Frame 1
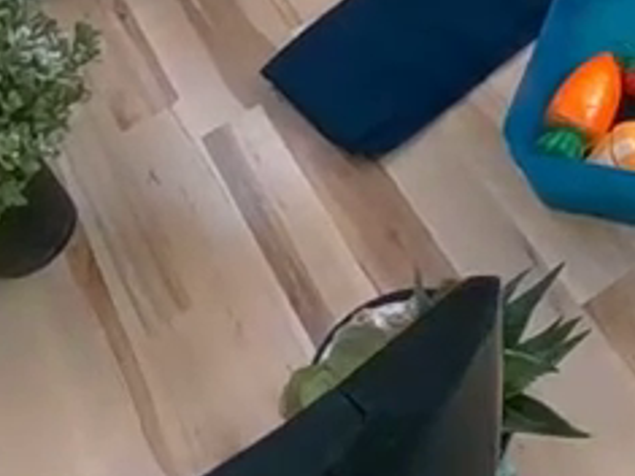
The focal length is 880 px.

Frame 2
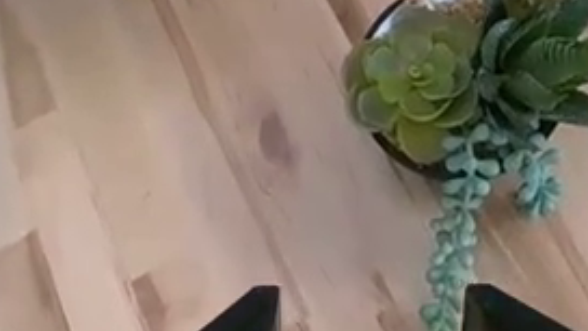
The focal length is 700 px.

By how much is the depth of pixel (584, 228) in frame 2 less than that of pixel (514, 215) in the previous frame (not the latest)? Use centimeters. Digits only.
14.9
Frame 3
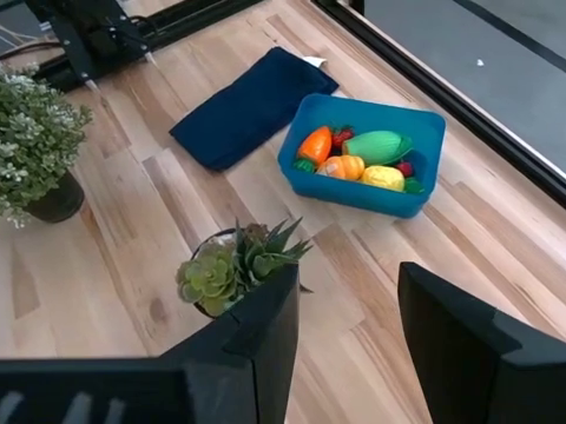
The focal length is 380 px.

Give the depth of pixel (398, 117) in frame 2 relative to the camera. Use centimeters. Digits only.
32.2
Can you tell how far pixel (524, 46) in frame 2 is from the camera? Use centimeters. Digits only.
30.2
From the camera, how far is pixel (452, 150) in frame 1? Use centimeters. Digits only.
54.5
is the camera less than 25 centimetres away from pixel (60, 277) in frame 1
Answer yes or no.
no
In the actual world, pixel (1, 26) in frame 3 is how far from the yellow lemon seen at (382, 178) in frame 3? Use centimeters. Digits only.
280.5
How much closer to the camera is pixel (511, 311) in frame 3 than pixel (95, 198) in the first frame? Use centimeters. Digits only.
22.3
